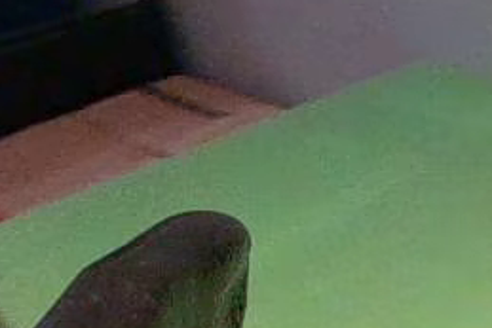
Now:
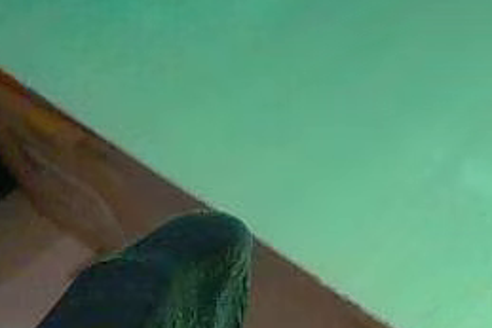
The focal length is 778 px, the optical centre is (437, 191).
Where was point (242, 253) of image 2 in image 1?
on the gripper
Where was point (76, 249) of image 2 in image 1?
out of view
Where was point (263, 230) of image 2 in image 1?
out of view
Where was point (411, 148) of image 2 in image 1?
out of view
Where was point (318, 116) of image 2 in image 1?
out of view
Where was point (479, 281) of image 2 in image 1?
out of view
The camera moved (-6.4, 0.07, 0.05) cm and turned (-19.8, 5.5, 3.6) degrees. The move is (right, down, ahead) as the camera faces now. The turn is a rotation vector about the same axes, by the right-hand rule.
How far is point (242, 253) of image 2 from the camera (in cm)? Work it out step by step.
Match in image 1: it moves with the camera, so can't triangulate
Depth ≈ 9.9 cm
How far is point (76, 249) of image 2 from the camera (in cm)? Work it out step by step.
Match in image 1: out of view, so can't triangulate
Depth ≈ 94.7 cm
